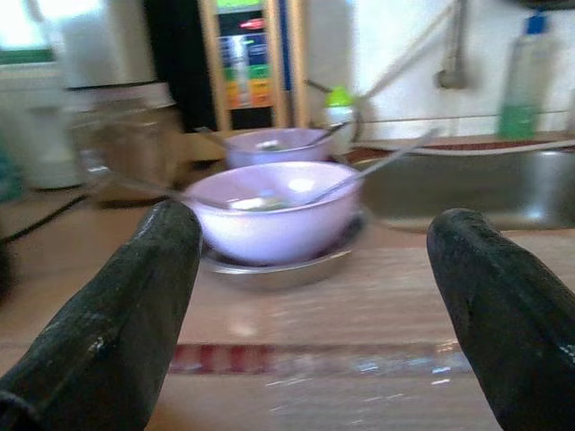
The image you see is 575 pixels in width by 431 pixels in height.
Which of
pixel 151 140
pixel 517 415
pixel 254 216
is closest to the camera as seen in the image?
pixel 517 415

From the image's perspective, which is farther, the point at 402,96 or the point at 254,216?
the point at 402,96

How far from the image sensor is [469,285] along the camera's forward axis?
3.16 inches

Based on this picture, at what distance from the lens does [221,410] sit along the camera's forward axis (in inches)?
9.51

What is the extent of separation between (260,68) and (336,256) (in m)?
0.355

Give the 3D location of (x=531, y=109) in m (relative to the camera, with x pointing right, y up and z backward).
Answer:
(0.425, 0.185, -0.630)

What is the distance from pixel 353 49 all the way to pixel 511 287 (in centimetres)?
67.3

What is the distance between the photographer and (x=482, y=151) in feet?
2.046

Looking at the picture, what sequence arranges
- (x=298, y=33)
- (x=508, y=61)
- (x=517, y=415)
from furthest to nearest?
(x=508, y=61) > (x=298, y=33) > (x=517, y=415)

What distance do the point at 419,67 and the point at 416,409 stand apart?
0.610 m

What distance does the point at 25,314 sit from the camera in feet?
0.930

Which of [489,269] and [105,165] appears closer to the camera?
[489,269]

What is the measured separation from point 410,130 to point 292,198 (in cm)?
43.9

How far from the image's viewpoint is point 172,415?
248mm

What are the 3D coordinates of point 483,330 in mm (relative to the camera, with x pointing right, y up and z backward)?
(41, -24, -75)

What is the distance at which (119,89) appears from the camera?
41.9 centimetres

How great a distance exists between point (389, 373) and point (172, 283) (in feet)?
0.600

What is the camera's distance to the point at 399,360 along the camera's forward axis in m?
0.218

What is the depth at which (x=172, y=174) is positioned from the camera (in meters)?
0.481

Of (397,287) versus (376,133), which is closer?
(397,287)

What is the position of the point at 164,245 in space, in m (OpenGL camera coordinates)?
(-0.027, -0.007, -0.079)

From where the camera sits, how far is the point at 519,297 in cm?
6.5

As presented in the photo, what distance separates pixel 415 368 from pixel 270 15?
473mm
